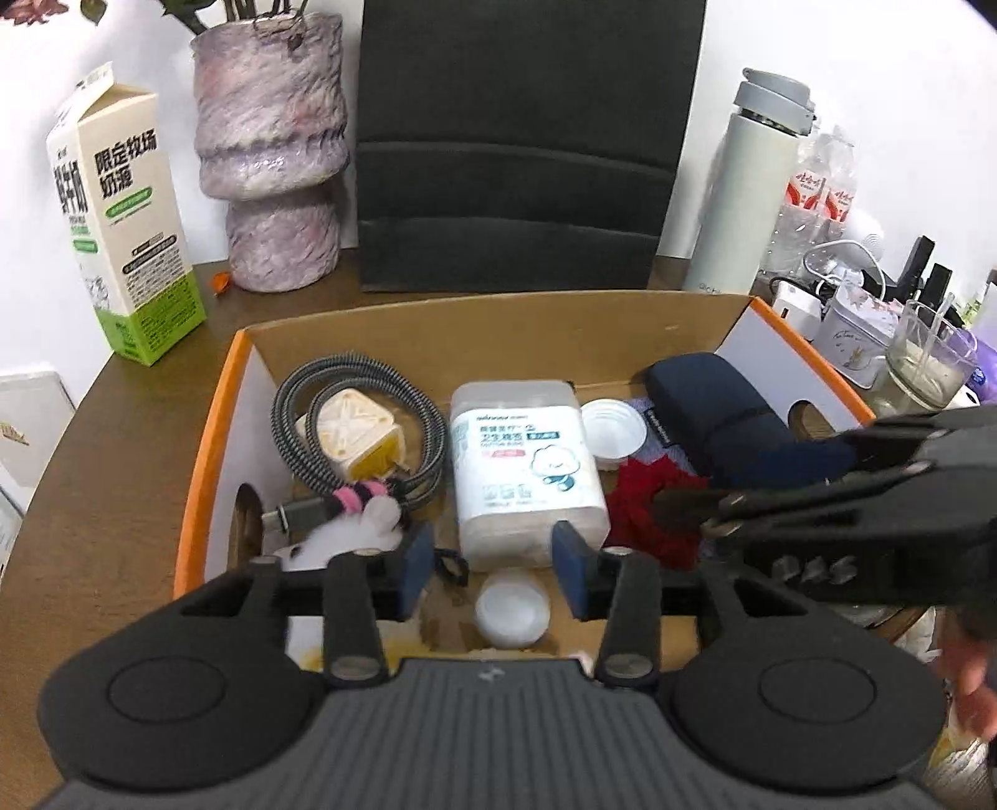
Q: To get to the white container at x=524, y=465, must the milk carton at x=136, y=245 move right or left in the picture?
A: right
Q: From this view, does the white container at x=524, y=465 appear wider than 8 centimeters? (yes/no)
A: no
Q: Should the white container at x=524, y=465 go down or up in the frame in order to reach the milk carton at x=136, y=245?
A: up
